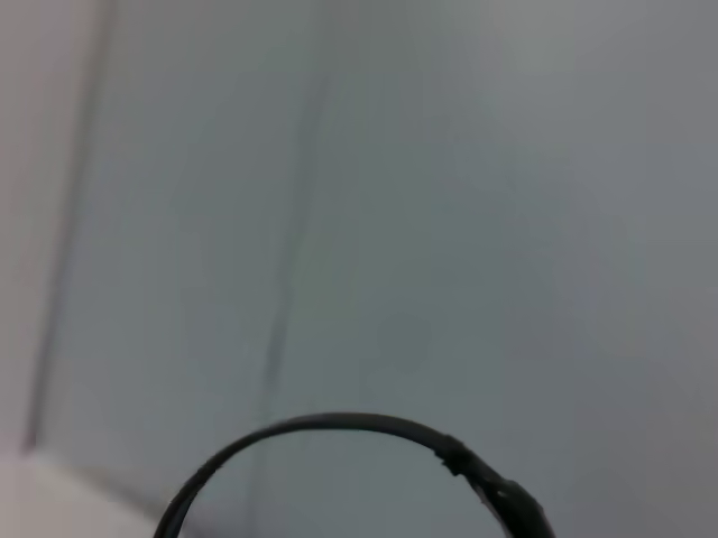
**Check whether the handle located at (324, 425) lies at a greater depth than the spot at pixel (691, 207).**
yes

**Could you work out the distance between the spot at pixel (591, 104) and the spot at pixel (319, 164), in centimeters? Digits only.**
23.8

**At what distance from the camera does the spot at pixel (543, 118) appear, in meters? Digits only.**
0.445

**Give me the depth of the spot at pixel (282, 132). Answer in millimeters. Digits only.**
611

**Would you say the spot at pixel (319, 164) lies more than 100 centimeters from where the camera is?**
no

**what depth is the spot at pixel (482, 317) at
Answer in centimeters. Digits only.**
46.4

